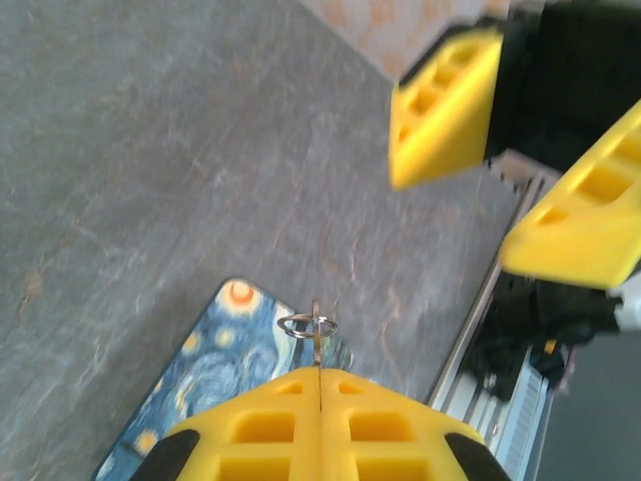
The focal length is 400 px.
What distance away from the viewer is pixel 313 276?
43.8 centimetres

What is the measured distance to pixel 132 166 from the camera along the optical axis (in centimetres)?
41.1

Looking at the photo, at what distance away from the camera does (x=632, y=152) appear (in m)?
0.11

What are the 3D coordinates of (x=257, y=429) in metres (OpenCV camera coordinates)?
(-0.011, 0.035, 0.073)

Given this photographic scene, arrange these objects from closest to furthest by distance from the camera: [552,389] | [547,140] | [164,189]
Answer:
[547,140] → [164,189] → [552,389]

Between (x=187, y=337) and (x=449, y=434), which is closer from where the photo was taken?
(x=449, y=434)

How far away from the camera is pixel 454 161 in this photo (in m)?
0.17

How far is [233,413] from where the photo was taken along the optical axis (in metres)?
0.07

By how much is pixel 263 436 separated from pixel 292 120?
0.49 m

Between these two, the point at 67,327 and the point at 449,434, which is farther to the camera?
the point at 67,327

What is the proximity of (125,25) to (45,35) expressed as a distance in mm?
90

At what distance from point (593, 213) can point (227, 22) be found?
0.58 meters

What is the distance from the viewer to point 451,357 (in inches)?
18.05

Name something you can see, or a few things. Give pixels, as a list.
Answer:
- little wire ring [307, 324]
- key [317, 349]

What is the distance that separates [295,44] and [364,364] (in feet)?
1.54

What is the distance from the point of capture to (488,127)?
0.553 ft

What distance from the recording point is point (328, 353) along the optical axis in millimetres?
325

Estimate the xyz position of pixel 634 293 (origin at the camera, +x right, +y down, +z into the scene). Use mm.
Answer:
(297, 48, 363)
